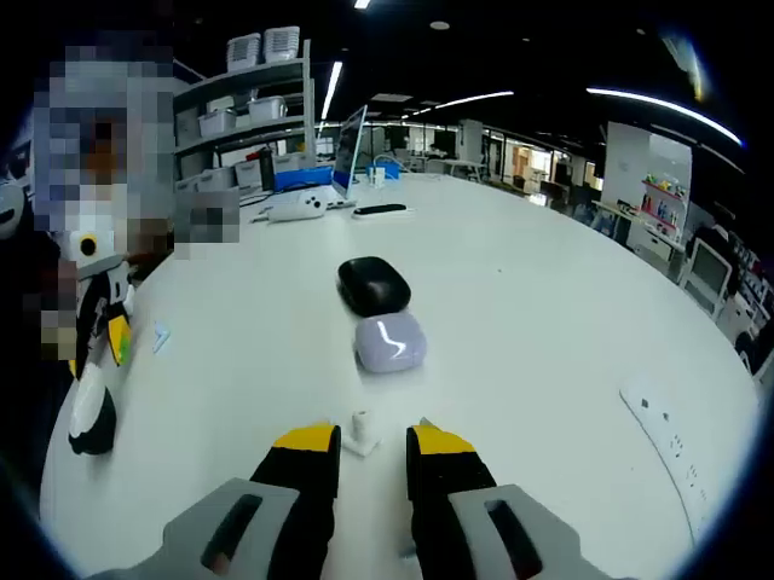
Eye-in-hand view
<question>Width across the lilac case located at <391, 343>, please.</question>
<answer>~4.8 cm</answer>
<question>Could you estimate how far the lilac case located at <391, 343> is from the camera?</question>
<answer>~16.9 cm</answer>
